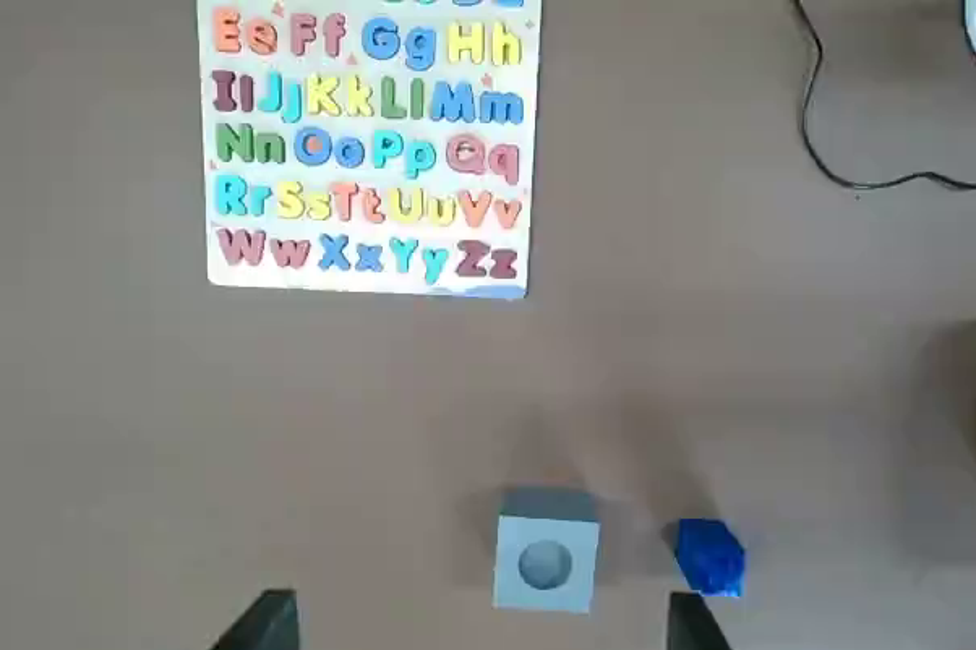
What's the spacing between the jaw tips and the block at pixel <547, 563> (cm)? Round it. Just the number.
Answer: 44
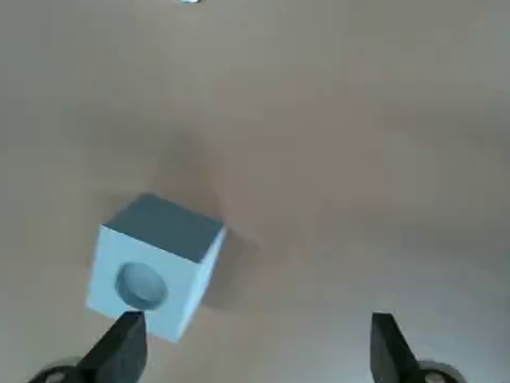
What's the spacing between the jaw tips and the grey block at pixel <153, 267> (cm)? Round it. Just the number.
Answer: 22
